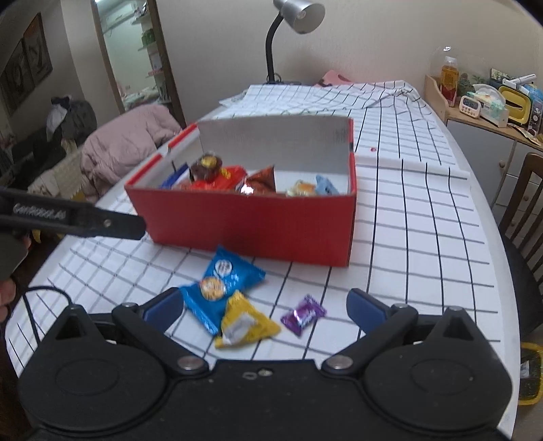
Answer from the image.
check: width of the small purple candy < 3.9 cm? Answer in JSON.
Answer: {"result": true}
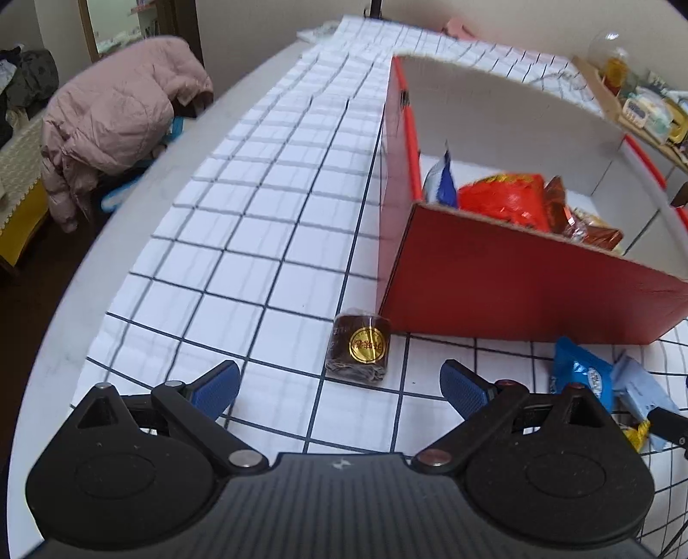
check: width of the dark brown wrapped snack < 7 cm? Answer in JSON.
Answer: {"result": true}
